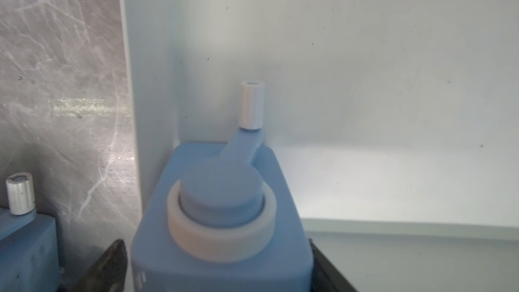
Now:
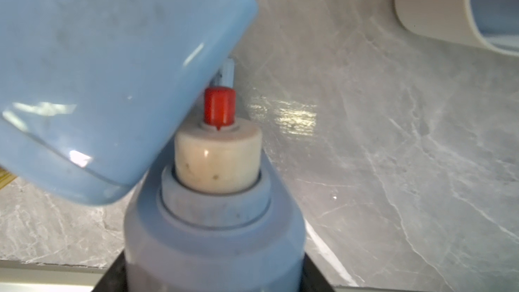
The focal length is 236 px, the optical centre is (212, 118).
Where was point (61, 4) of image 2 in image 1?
out of view
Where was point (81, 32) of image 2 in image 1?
out of view
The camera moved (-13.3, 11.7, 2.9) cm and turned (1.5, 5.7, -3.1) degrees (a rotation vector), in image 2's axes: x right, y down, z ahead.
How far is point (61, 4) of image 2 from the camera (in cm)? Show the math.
Match in image 1: out of view, so can't triangulate
Depth by eye ≈ 4.4 cm
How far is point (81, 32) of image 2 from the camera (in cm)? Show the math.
Match in image 1: out of view, so can't triangulate
Depth by eye ≈ 4.5 cm
